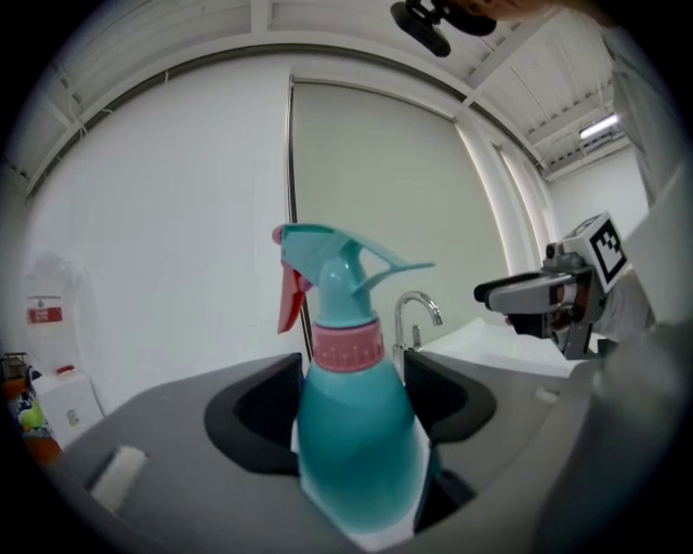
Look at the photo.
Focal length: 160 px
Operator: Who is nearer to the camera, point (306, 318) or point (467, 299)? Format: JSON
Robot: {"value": "point (306, 318)"}
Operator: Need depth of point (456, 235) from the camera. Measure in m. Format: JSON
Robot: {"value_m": 0.845}
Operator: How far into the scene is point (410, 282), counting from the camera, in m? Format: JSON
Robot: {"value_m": 0.712}
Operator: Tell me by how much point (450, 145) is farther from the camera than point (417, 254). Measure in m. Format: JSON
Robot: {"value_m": 0.276}
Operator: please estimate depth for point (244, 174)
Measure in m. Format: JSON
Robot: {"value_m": 0.410}
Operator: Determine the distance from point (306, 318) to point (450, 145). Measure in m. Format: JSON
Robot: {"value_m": 1.668}
